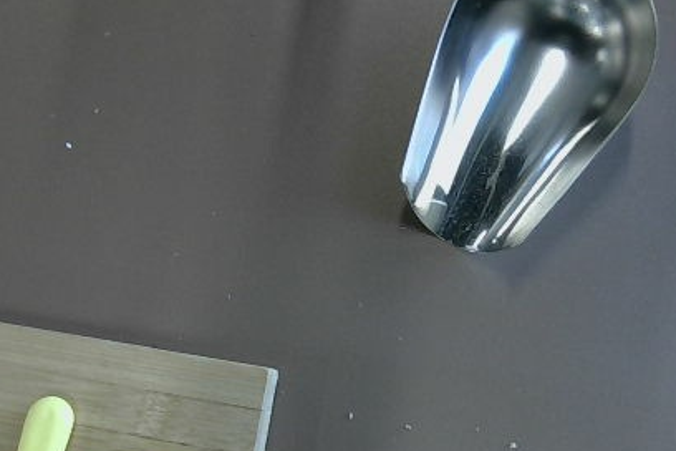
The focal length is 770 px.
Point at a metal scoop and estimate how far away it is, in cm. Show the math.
Position in the image: (547, 43)
Edges: (453, 9), (608, 133)
Apparent size = √((608 − 453)² + (133 − 9)²) = 198 px
True size ≈ 9.3 cm
Distance = focal length × true size ÷ apparent size = 770 × 9.3 ÷ 198 = 36.2 cm
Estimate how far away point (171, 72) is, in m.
0.405
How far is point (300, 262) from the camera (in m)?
0.390
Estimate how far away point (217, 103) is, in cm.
40.2
